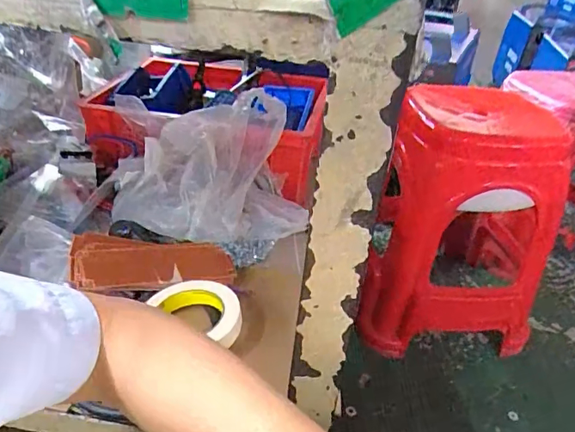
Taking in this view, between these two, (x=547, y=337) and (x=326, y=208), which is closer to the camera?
(x=326, y=208)

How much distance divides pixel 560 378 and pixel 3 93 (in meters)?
1.225

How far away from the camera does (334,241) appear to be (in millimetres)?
307

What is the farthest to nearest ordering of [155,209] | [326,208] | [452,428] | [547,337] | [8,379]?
[547,337] → [452,428] → [155,209] → [326,208] → [8,379]

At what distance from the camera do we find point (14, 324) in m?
0.243

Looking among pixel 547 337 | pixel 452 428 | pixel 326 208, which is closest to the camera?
pixel 326 208

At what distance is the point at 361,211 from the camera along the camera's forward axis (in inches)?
11.52

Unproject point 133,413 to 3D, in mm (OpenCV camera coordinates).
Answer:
(-91, 117, 282)

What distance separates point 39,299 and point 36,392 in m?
0.050

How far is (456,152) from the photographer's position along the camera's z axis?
33.11 inches

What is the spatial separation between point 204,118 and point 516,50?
2.195 m

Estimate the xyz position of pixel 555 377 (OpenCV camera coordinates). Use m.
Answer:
(0.562, 0.338, 1.018)

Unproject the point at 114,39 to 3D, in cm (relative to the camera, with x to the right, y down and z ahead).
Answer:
(-9.0, -9.2, 24.9)

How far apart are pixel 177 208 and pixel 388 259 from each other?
1.617ft

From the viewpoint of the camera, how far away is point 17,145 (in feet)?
2.561

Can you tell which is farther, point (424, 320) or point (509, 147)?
point (424, 320)

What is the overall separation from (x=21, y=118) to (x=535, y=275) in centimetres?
99.3

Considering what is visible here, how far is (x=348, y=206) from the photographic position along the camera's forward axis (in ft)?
0.954

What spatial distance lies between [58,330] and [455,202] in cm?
74.9

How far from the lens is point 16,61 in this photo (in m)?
0.879

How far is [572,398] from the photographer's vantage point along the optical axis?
97.8 centimetres

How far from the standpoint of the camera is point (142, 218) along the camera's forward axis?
64.7cm

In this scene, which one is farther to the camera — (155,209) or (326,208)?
(155,209)
